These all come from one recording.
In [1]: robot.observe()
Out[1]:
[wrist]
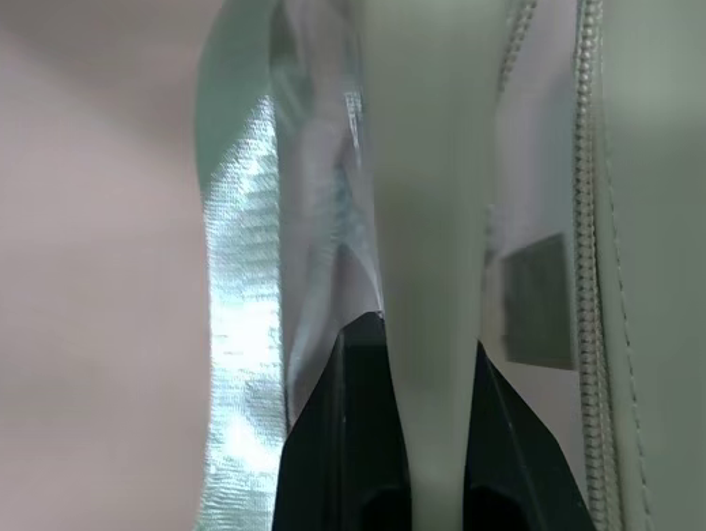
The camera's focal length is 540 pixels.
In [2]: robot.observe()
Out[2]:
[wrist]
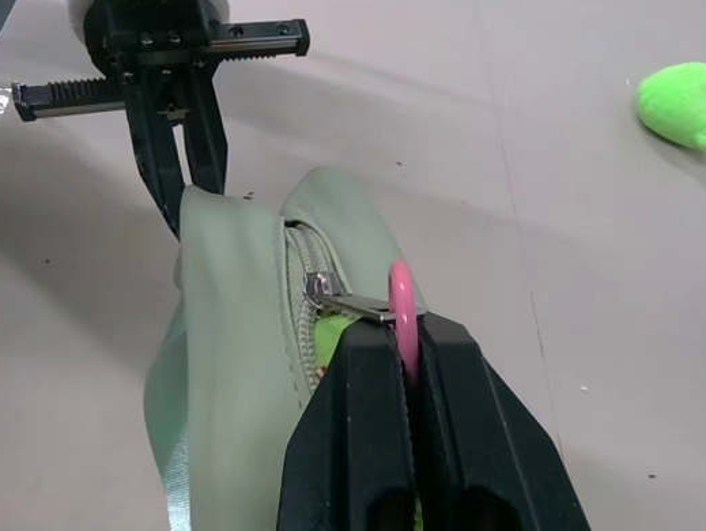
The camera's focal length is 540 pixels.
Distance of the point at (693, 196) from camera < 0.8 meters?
yes

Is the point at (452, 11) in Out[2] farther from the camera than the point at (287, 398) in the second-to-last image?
yes

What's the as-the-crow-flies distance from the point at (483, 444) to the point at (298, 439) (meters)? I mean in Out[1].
0.02

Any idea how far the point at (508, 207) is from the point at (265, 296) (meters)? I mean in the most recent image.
0.33

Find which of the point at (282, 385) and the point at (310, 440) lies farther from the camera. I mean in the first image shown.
point at (282, 385)

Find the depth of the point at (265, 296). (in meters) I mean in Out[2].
0.12

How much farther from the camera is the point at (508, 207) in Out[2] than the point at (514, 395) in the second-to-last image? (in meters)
0.35

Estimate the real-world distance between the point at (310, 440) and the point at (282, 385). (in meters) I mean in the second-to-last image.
0.03

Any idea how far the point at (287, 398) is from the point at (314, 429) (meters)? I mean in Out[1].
0.03

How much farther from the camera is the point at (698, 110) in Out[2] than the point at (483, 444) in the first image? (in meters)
0.41

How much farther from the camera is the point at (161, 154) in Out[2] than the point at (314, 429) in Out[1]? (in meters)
0.13

